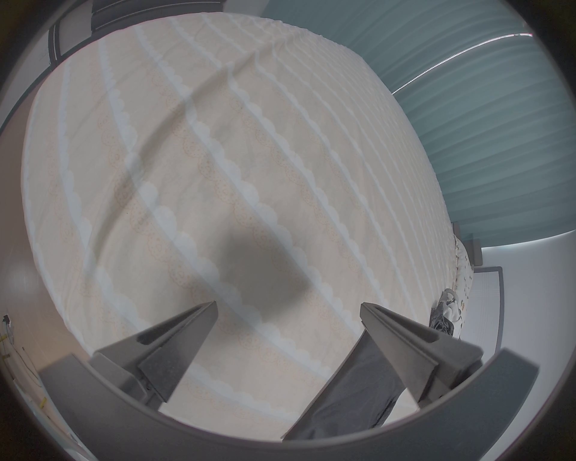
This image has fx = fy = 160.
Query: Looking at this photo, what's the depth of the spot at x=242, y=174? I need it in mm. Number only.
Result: 150
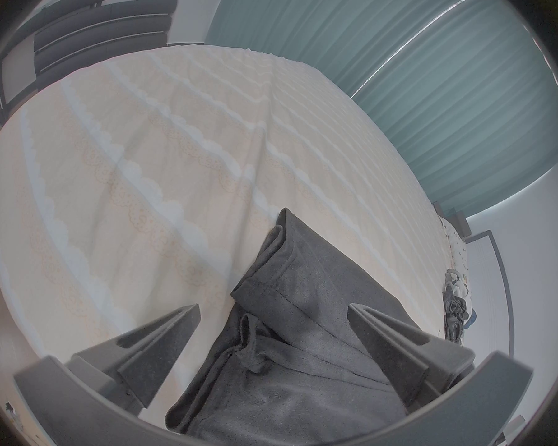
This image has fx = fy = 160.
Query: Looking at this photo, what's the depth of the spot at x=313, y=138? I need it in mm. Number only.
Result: 271
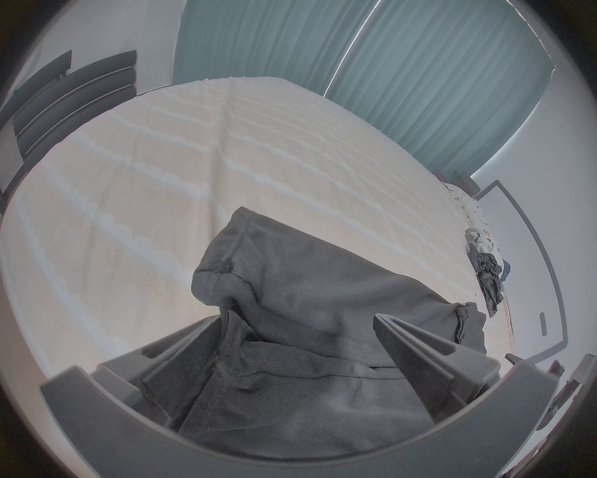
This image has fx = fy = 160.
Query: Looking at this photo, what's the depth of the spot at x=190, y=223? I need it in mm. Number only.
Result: 131
